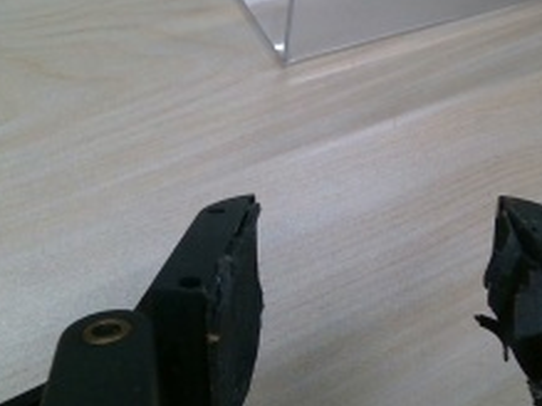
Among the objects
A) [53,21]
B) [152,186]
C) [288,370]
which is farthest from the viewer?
[53,21]

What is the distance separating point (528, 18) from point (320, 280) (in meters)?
0.15

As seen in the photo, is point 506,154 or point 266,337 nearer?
point 266,337

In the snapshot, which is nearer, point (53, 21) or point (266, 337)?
point (266, 337)

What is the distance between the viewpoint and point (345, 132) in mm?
169

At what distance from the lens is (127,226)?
0.490 ft

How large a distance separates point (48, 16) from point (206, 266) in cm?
14.6

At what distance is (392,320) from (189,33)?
118 mm

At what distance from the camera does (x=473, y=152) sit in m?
0.17

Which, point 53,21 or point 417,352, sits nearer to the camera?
point 417,352

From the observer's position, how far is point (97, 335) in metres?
0.07

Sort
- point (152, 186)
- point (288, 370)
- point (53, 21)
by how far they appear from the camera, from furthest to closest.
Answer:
point (53, 21), point (152, 186), point (288, 370)

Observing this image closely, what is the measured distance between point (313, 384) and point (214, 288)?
6.4cm

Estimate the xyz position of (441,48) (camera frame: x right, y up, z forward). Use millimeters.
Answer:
(63, 57, 194)

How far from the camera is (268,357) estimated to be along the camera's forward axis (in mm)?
131

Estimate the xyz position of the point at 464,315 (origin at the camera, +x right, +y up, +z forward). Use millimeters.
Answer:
(51, -30, 137)

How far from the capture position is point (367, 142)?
0.17 metres

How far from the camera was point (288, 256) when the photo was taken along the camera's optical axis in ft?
0.48

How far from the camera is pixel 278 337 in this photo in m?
0.13

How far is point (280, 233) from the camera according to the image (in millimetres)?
149

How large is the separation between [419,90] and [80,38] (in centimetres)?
11.4

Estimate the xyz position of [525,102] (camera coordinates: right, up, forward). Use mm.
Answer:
(90, 35, 181)
